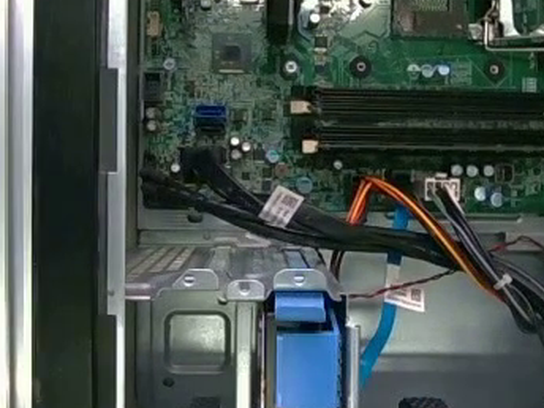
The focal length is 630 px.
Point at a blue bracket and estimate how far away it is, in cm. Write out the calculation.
Location: (306, 374)
Edge pixels: (275, 351), (340, 351)
Size in the image = 340 - 275 = 65 px
Physical size ≈ 2.2 cm
Distance = focal length · physical size / size in the image = 630 · 2.2 / 65 = 21.3 cm
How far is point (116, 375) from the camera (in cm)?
19.5
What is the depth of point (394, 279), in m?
0.305
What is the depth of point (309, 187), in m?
0.342
